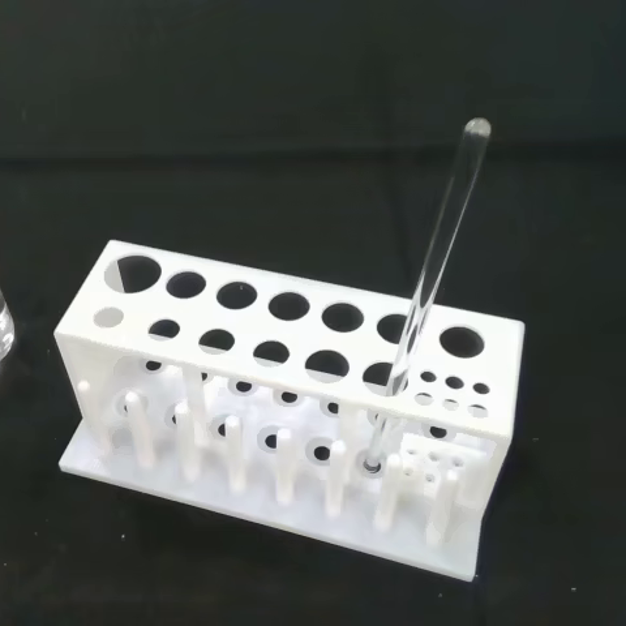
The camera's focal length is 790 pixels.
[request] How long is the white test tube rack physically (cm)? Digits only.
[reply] 22.5
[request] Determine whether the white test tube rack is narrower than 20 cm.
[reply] yes
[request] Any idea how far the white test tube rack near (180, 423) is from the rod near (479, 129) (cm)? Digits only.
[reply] 21.5
